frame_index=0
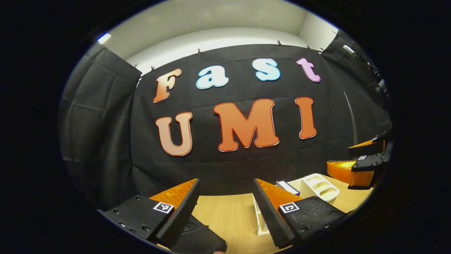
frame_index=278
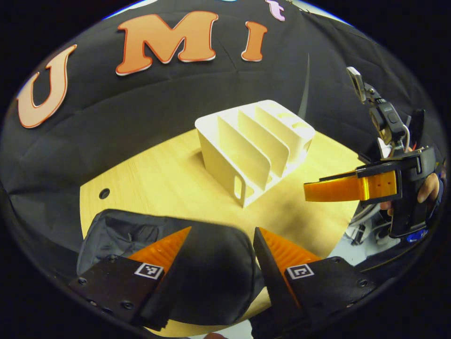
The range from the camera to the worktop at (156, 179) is 50.3 cm.
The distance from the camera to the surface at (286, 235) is 33.6 cm.
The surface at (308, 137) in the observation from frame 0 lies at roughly 60.8 cm from the camera.
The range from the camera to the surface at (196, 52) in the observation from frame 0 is 84.1 cm.
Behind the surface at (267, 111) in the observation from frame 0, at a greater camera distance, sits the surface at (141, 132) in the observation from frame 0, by 14.1 cm.
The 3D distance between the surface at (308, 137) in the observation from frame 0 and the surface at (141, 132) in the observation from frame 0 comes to 132.7 cm.
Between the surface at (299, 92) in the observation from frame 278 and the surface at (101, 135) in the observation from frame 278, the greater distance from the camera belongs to the surface at (299, 92) in the observation from frame 278.
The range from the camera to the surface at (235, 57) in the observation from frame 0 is 73.2 cm.
